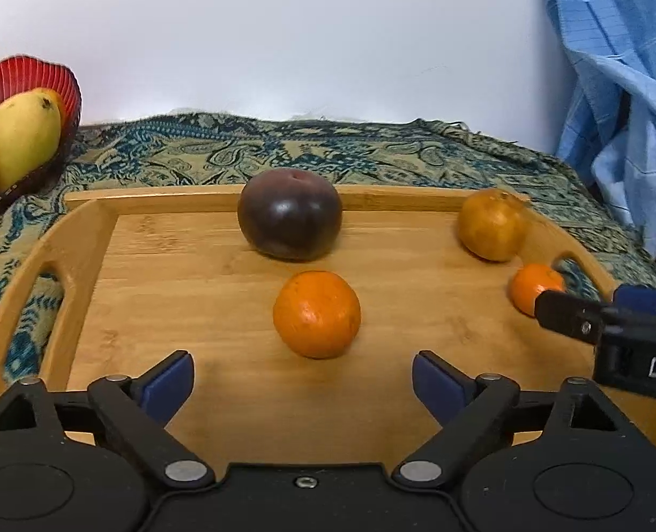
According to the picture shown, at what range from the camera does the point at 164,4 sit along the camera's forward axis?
410mm

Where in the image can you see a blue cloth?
(646, 71)

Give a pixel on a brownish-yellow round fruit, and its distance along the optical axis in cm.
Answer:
(493,225), 25.0 cm

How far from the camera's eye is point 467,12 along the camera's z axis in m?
0.488

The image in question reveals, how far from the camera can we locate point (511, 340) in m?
0.222

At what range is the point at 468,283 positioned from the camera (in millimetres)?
255

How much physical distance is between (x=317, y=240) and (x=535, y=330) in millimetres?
151

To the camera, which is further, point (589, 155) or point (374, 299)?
point (589, 155)

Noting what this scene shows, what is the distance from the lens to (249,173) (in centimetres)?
34.8

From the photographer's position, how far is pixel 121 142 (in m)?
0.358

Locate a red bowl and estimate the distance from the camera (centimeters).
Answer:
(56,82), 32.7 centimeters

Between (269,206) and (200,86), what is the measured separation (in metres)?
0.376

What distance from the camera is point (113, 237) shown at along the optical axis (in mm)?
246

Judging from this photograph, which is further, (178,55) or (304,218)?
(178,55)

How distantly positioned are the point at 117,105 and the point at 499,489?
1.980ft

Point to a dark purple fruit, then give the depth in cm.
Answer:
(289, 214), 22.6 cm

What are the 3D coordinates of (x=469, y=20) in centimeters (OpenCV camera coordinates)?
(22.0, -37.0, 49.6)

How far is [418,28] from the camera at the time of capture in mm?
498

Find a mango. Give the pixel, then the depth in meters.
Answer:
[22,134], 0.254 meters

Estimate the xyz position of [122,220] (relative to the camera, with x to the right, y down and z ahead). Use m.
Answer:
(-0.147, -0.033, 0.260)

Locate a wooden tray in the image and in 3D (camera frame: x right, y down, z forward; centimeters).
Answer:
(211, 435), at (-5.0, 7.5, 16.0)

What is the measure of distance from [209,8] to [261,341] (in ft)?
1.493

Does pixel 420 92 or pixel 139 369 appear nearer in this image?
pixel 139 369
